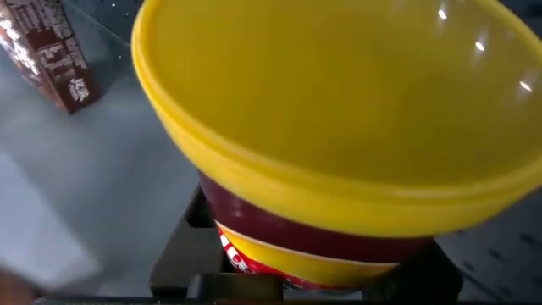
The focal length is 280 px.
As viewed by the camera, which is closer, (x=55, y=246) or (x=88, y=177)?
(x=55, y=246)

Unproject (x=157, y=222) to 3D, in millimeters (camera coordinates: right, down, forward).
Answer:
(-111, 72, 277)

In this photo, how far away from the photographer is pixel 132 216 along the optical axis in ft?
0.914

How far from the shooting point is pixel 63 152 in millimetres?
322

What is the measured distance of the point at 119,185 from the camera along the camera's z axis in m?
0.301

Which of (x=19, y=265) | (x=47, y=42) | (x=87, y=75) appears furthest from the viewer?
(x=87, y=75)

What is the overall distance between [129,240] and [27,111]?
244mm

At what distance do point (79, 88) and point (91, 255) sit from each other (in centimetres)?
21.4

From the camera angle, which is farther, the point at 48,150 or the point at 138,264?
the point at 48,150

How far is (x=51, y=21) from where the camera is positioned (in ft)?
0.935

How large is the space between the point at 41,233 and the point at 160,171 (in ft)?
0.390

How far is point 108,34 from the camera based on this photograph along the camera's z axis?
0.396 m

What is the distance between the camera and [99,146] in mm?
332

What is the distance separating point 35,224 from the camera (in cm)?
26.4

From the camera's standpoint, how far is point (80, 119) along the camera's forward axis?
0.356m

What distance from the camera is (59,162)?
31.2 centimetres

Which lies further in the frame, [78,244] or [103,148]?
[103,148]

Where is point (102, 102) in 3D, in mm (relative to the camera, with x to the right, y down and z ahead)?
(-226, -65, 377)

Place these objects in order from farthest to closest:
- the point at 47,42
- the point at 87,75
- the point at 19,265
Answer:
the point at 87,75
the point at 47,42
the point at 19,265

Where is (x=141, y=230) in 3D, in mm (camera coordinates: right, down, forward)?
(-125, 78, 269)

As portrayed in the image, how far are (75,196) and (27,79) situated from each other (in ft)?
0.656

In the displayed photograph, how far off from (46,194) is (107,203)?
0.208ft

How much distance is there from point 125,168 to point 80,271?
11.4 centimetres
